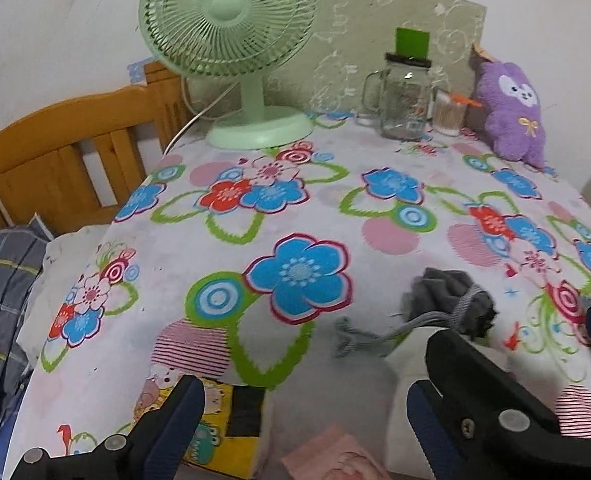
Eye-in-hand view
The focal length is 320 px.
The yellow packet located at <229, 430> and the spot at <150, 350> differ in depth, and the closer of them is the yellow packet located at <229, 430>.
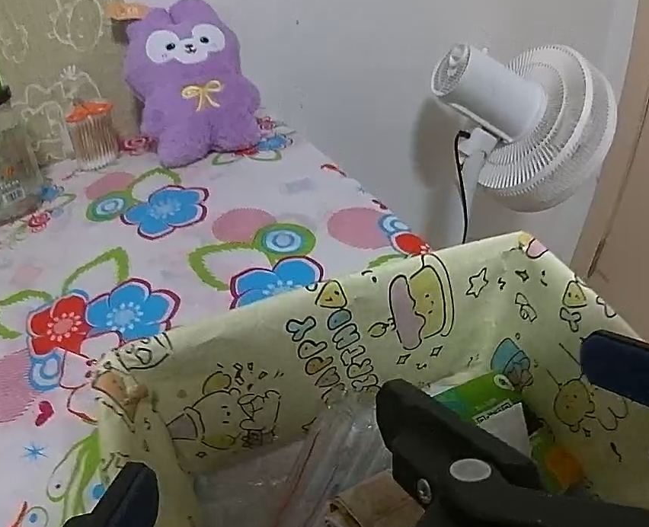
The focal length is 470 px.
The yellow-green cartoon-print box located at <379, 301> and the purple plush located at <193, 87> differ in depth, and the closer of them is the yellow-green cartoon-print box.
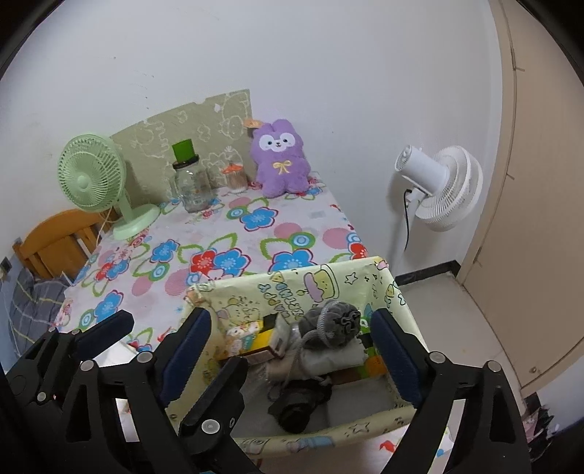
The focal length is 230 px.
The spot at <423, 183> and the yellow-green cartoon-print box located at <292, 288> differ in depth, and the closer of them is the yellow-green cartoon-print box located at <292, 288>.
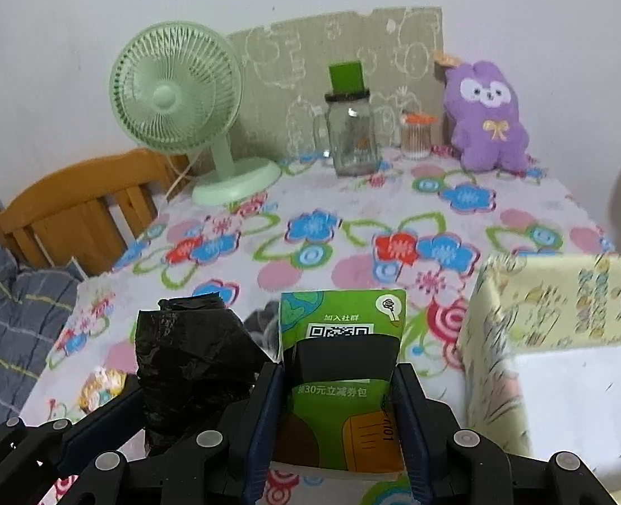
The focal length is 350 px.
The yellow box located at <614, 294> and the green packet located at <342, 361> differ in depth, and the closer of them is the green packet.
